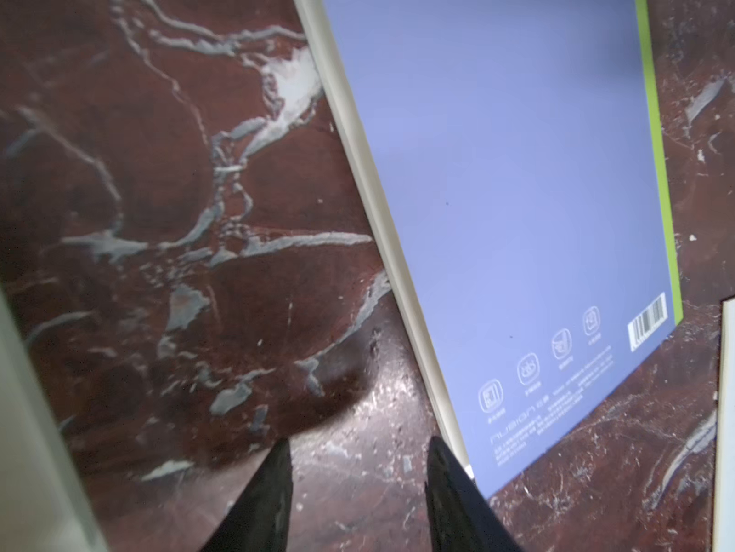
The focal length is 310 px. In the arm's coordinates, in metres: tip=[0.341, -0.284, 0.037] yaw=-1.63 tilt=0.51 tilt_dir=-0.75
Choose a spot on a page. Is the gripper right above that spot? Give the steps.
Page: pixel (2, 497)
Going straight down, the gripper lands at: (339, 415)
Gap right in the picture ≈ -0.096 m
Gap up in the picture ≈ -0.005 m
Picture right, in the arm's axes = (cos(yaw), sin(yaw)) = (cos(-1.63), sin(-1.63)) = (-0.059, -0.998)
Picture up, in the arm's axes = (-sin(yaw), cos(yaw)) = (0.998, -0.059)
Move = gap right × picture right + gap up × picture up = -0.096 × (-0.059, -0.998) + (-0.005) × (0.998, -0.059) = (0.001, 0.096) m
Goal = tip + move = (0.341, -0.284) + (0.001, 0.096) = (0.342, -0.188) m
Length of the move = √(0.001² + 0.096²) = 0.096 m
Lined up (within 0.02 m)? 0.096 ≥ 0.02, so no
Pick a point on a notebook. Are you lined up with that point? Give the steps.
Notebook: pixel (495, 110)
Going straight down, the gripper lands at: (339, 415)
Gap right in the picture ≈ 0.061 m
Gap up in the picture ≈ 0.108 m
Picture right, in the arm's axes = (cos(yaw), sin(yaw)) = (cos(-1.63), sin(-1.63)) = (-0.059, -0.998)
Picture up, in the arm's axes = (-sin(yaw), cos(yaw)) = (0.998, -0.059)
Move = gap right × picture right + gap up × picture up = 0.061 × (-0.059, -0.998) + 0.108 × (0.998, -0.059) = (0.104, -0.067) m
Goal = tip + move = (0.341, -0.284) + (0.104, -0.067) = (0.445, -0.351) m
Length of the move = √(0.104² + (-0.067)²) = 0.124 m
Lined up (within 0.02 m)? 0.124 ≥ 0.02, so no
